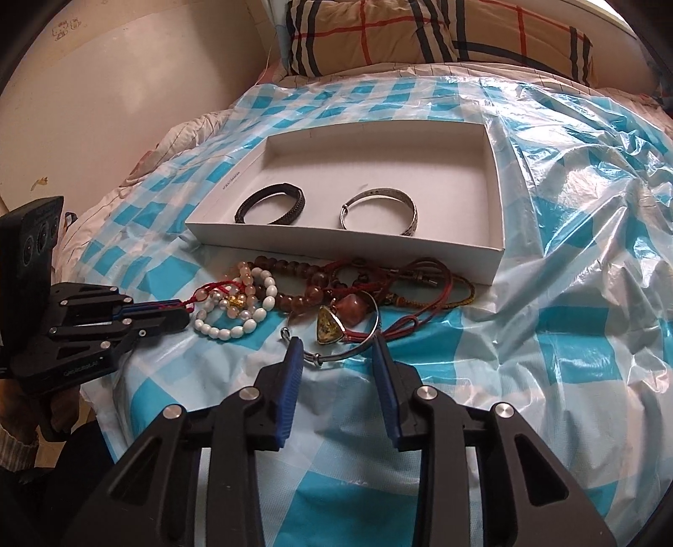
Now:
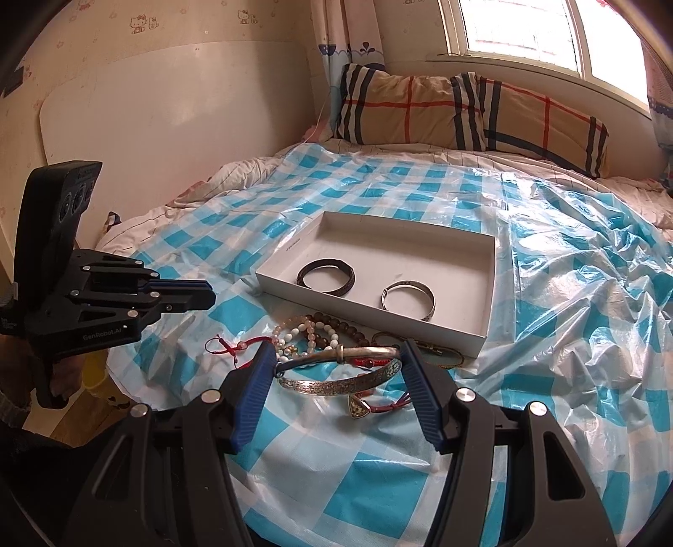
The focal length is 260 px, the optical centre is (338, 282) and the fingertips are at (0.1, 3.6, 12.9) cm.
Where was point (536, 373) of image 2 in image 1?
[583, 302]
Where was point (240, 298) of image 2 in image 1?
[173, 258]
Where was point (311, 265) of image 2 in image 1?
[252, 198]
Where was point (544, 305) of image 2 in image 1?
[570, 205]
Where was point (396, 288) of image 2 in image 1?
[360, 201]
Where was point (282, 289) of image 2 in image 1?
[218, 234]
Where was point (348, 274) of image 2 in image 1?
[296, 196]
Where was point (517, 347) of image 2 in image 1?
[549, 264]
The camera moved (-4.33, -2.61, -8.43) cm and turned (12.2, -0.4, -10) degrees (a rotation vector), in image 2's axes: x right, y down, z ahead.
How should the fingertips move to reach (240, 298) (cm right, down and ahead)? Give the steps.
Match in image 1: (173, 258)
Lens distortion: too large to triangulate
Depth by eye ≈ 32.1 cm
Right of the camera ≈ -12.7 cm
Down from the camera ≈ 2.2 cm
Offset = (right, down, depth) - fingertips = (-12.7, 2.2, 32.1) - (0.1, 3.6, 12.9) = (-12.8, -1.4, 19.2) cm
If I closed now, would that point be between the fingertips? no
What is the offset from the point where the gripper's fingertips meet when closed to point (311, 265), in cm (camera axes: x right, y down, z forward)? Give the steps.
Match in image 1: (252, 198)
Lens distortion: too large to triangulate
Depth by eye ≈ 37.0 cm
Right of the camera = (x - centre x) × depth / focal length = (311 - 338) × 37.0 / 260 = -3.8 cm
Down from the camera = (y - centre y) × depth / focal length = (265 - 282) × 37.0 / 260 = -2.4 cm
Offset = (right, down, depth) - fingertips = (-3.8, -2.4, 37.0) - (0.1, 3.6, 12.9) = (-3.9, -6.0, 24.1) cm
If I closed now, would that point be between the fingertips? no
